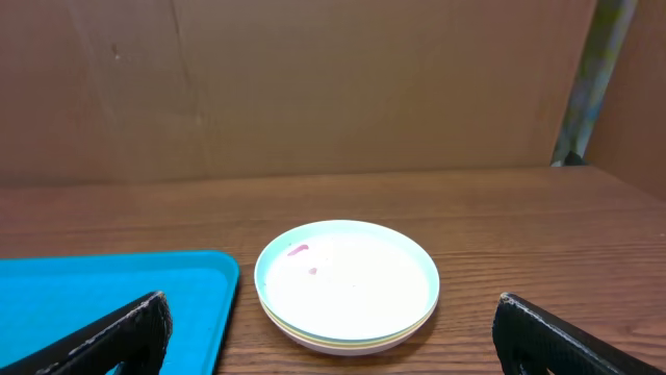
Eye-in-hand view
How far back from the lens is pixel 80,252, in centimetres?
43.0 centimetres
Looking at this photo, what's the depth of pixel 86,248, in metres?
0.440 metres
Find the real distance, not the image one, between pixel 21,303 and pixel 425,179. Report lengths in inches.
22.5 inches
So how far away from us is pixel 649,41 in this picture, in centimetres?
52.1 centimetres
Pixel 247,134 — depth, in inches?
23.6 inches
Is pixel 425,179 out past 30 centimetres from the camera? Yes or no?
yes
